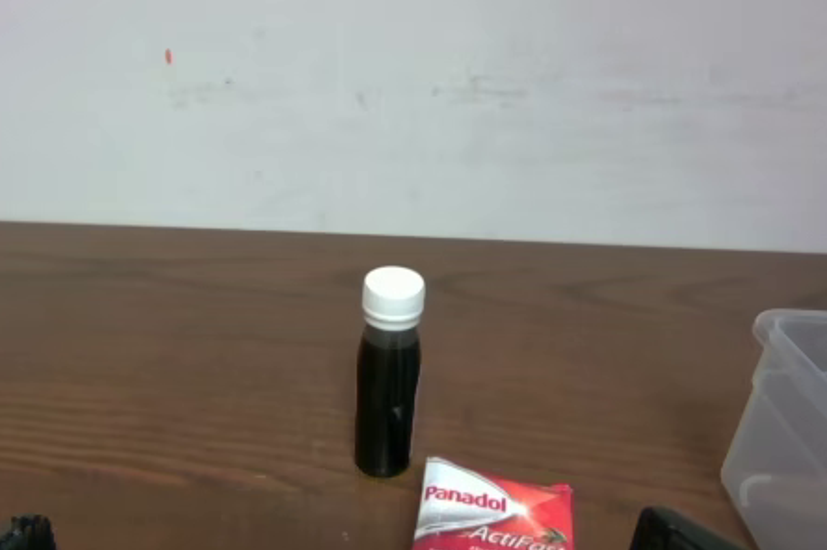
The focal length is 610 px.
[INFO] the container at column 818, row 472 lateral offset from jaws: right by 20.7 cm
[INFO] lateral correction for the white cap at column 393, row 287: right
[INFO] fingers to the container at column 818, row 472 forward along the gripper's axis: 13.0 cm
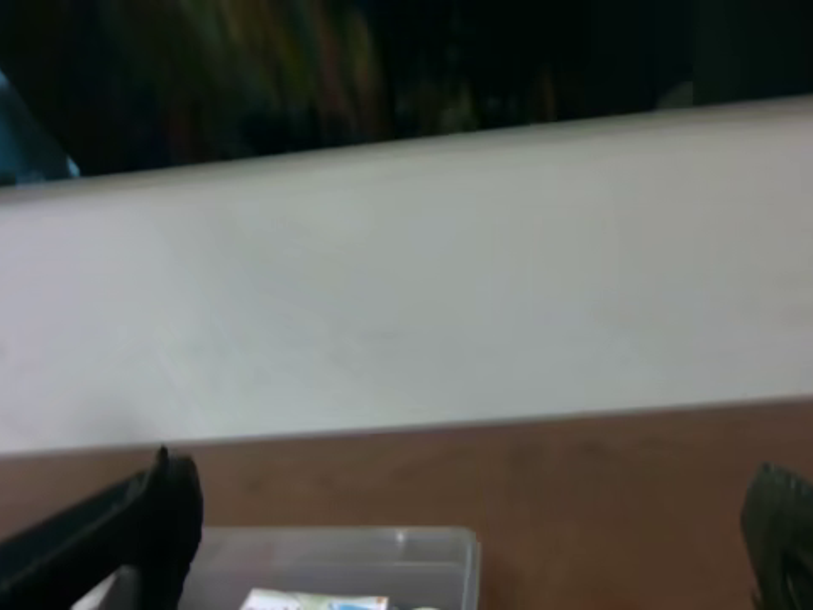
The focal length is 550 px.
[INFO] the container at column 410, row 565 lateral offset from jaws: left by 5.1 cm
[INFO] fingers to the container at column 410, row 565 forward along the gripper's axis: 24.6 cm
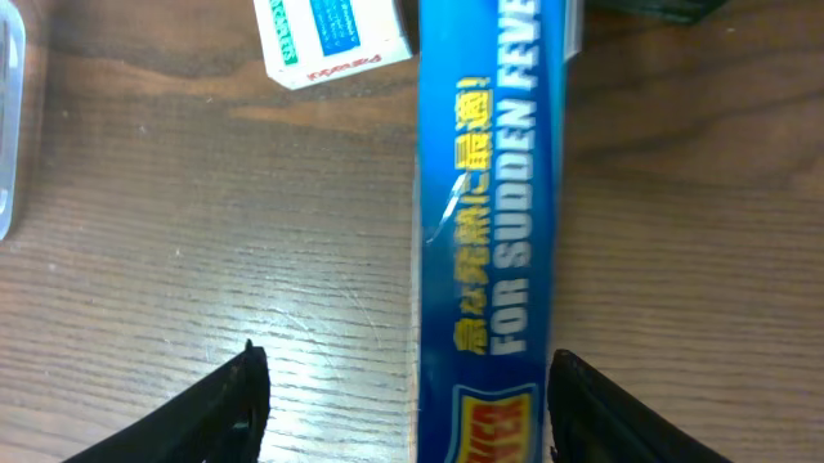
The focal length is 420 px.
[INFO] the white Panadol box at column 330, row 39 lateral offset from jaws: left by 2.8 cm
[INFO] fingers to the white Panadol box at column 330, row 39 forward along the gripper's axis: 8.7 cm
